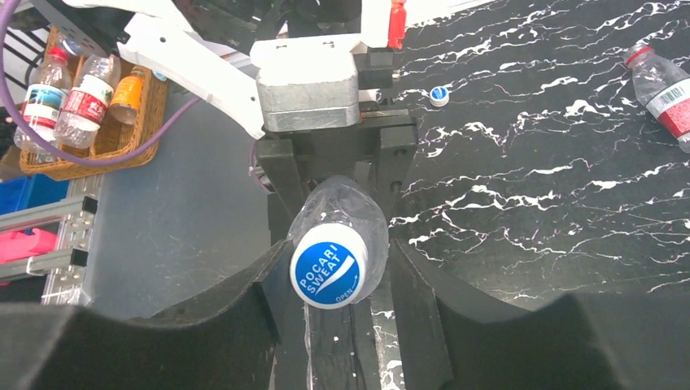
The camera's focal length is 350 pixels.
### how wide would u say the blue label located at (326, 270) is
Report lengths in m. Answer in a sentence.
To grasp the blue label located at (326, 270), the gripper must open about 0.023 m.

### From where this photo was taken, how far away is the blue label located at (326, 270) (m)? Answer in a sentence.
The estimated depth of the blue label located at (326, 270) from the camera is 0.130 m.

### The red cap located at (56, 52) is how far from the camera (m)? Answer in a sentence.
From the lens, the red cap located at (56, 52) is about 0.734 m away.

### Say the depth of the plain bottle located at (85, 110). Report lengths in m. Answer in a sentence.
The plain bottle located at (85, 110) is at a depth of 0.637 m.

